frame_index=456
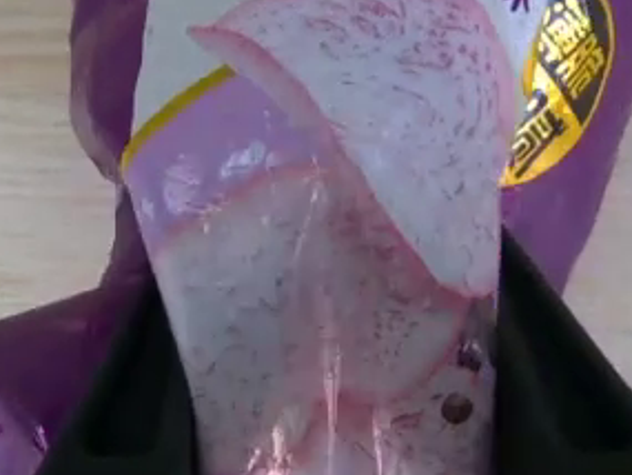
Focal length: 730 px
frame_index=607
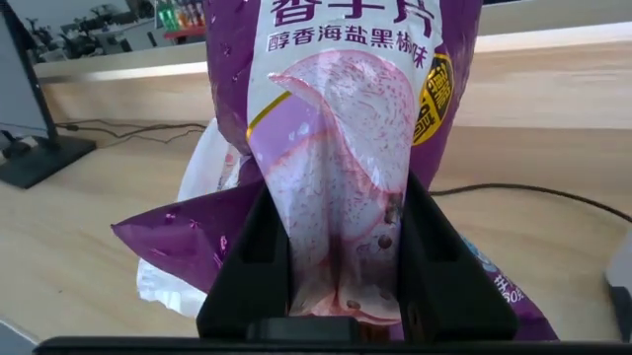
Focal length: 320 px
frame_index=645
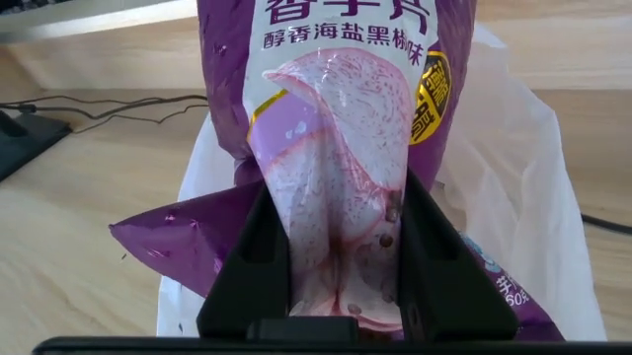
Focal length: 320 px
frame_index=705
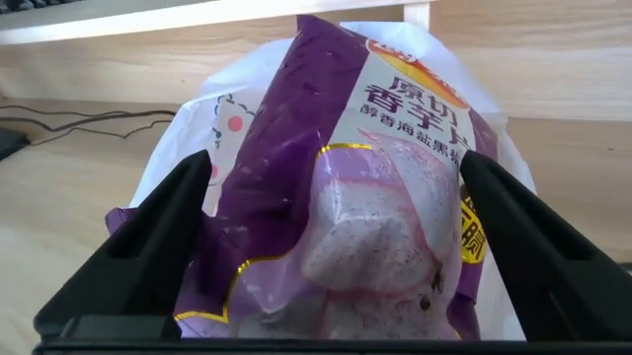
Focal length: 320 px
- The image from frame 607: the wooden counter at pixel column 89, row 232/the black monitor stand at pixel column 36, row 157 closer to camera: The wooden counter.
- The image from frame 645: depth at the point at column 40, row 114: 0.696 meters.
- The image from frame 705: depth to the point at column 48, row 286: 0.310 meters.
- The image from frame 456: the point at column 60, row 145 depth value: 0.218 meters.
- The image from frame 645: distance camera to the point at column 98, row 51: 0.675 meters.
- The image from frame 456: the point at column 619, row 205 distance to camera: 0.203 meters.
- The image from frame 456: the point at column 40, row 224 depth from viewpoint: 0.213 meters.
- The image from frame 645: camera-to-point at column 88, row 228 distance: 0.388 meters.
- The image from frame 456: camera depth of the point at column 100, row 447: 0.081 meters.
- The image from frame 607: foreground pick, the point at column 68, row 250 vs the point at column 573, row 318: The point at column 573, row 318.
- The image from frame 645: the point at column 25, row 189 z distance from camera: 0.473 meters.
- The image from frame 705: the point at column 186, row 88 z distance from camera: 0.579 meters.
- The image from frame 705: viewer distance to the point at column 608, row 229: 0.286 meters.
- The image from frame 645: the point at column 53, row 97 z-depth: 0.781 meters.
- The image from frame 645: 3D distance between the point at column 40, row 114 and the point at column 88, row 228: 0.486 meters.
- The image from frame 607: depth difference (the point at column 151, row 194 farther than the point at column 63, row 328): 0.215 meters.
